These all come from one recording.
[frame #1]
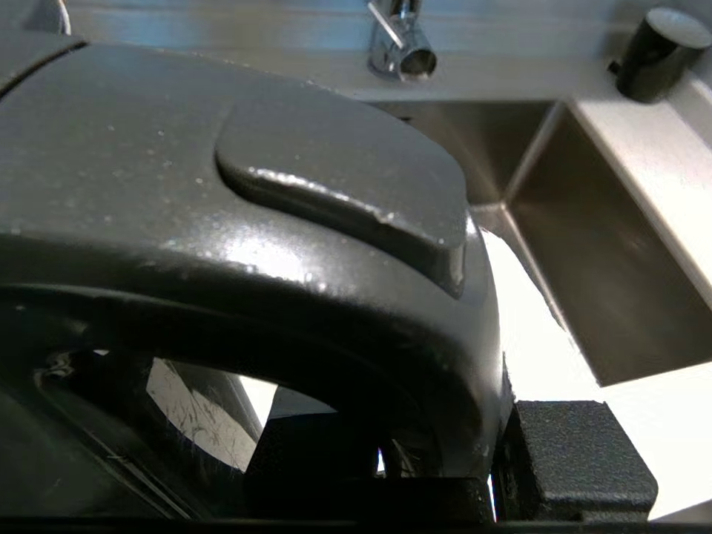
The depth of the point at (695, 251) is 20.1 inches.
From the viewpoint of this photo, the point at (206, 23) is 20.6 inches away.
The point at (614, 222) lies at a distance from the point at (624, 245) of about 1.2 inches.
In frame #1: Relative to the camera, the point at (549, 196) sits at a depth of 26.3 inches.
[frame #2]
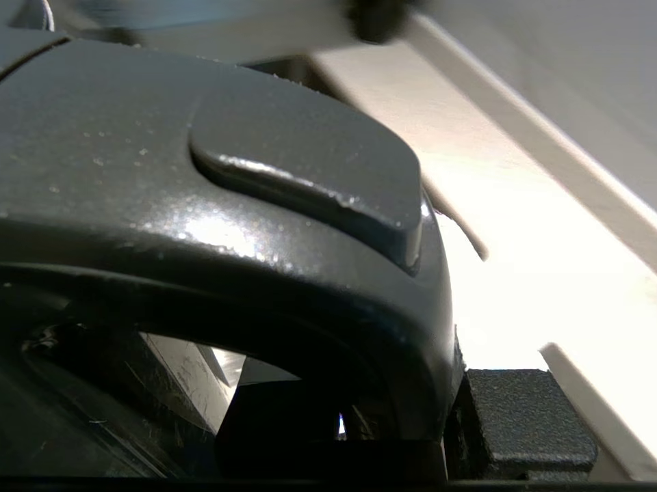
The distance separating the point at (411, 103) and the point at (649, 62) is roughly 11.6 inches.
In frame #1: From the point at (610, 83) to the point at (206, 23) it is 21.0 inches.
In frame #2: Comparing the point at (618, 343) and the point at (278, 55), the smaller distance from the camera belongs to the point at (618, 343).
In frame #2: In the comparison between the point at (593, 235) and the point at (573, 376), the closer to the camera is the point at (573, 376).
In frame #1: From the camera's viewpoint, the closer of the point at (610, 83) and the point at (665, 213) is the point at (665, 213).
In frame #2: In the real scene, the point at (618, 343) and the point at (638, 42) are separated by 14.6 inches, point to point.
